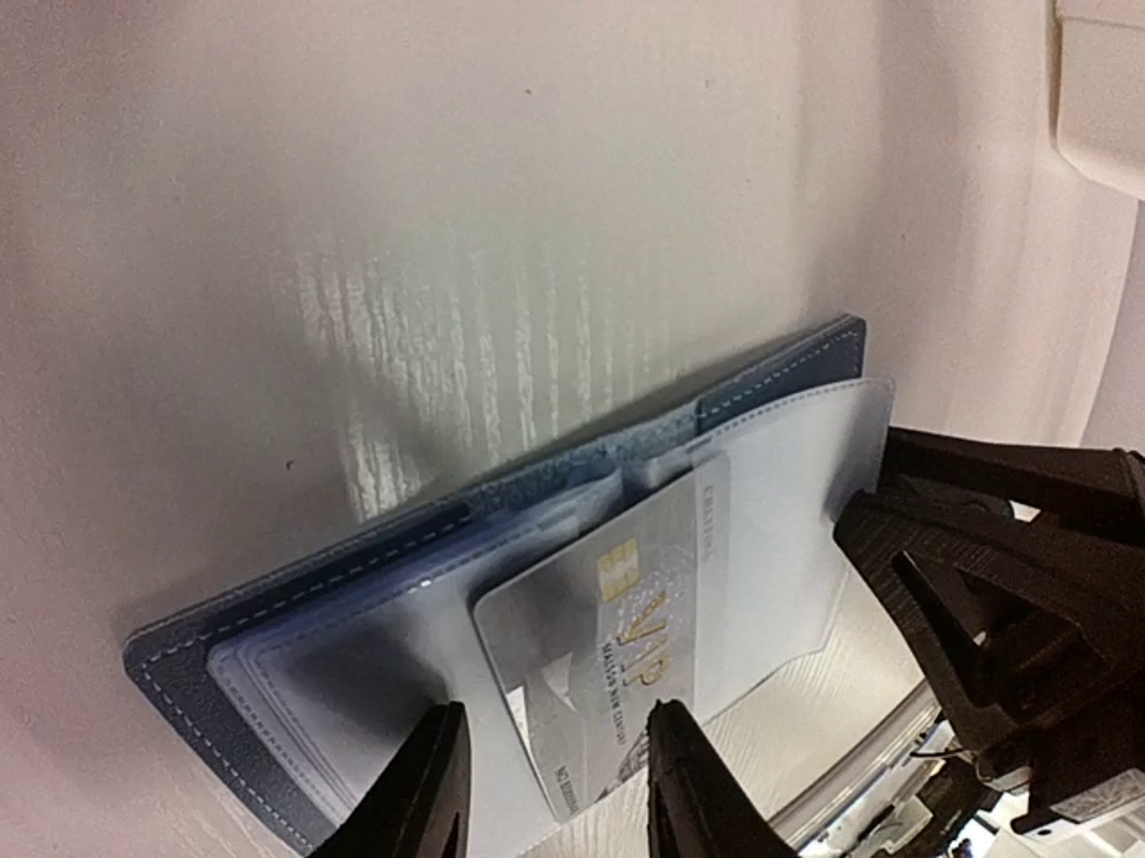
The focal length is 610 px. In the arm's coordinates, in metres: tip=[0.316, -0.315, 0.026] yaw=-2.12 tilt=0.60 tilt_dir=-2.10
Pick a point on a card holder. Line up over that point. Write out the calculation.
Card holder: at (165, 653)
Where the gripper would land: (521, 696)
Offset right in the image ≈ -0.053 m
Offset up in the image ≈ 0.026 m
Image right, in the arm's axes = (cos(yaw), sin(yaw)) = (cos(-2.12), sin(-2.12)) = (-0.522, -0.853)
Image up, in the arm's axes = (-sin(yaw), cos(yaw)) = (0.853, -0.522)
Move = offset right × image right + offset up × image up = -0.053 × (-0.522, -0.853) + 0.026 × (0.853, -0.522) = (0.050, 0.032) m
Target = tip + move = (0.316, -0.315) + (0.050, 0.032) = (0.366, -0.283) m
Length of the move = √(0.050² + 0.032²) = 0.059 m
Lined up before the move (within 0.02 m)? 0.059 ≥ 0.02, so no
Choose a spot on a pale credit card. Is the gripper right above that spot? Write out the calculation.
Pale credit card: at (591, 633)
Where the gripper would land: (521, 696)
Offset right in the image ≈ 0.014 m
Offset up in the image ≈ 0.009 m
Image right, in the arm's axes = (cos(yaw), sin(yaw)) = (cos(-2.12), sin(-2.12)) = (-0.522, -0.853)
Image up, in the arm's axes = (-sin(yaw), cos(yaw)) = (0.853, -0.522)
Move = offset right × image right + offset up × image up = 0.014 × (-0.522, -0.853) + 0.009 × (0.853, -0.522) = (0.000, -0.017) m
Target = tip + move = (0.316, -0.315) + (0.000, -0.017) = (0.316, -0.332) m
Length of the move = √(0.000² + (-0.017)²) = 0.017 m
Lined up (within 0.02 m)? 0.017 < 0.02, so yes
